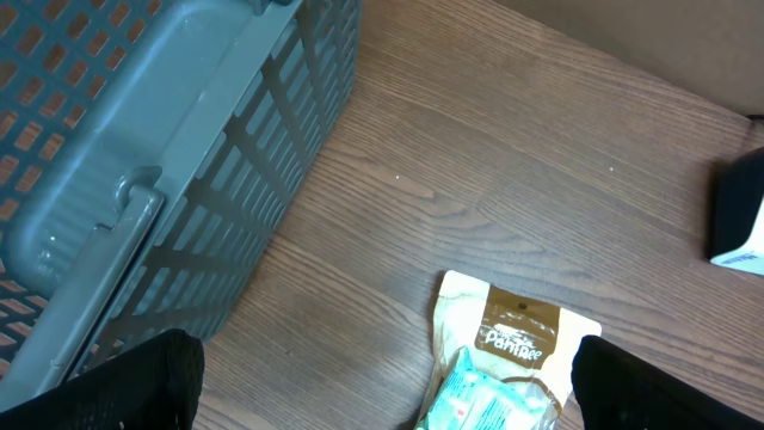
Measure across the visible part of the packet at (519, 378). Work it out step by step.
Real size: about 12.6 cm
Edge pixels: (434, 349), (568, 395)
Size in the image = sqrt((568 - 434)^2 + (395 - 349)^2) = 142 px
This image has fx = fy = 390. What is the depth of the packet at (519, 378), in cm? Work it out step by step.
Distance from the camera = focal length * real size / size in the image = 390 * 12.6 / 142 = 34.6 cm
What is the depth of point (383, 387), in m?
0.382
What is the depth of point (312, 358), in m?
0.387
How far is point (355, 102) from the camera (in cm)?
44.7
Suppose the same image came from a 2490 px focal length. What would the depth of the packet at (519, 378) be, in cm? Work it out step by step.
Distance from the camera = focal length * real size / size in the image = 2490 * 12.6 / 142 = 220.9 cm
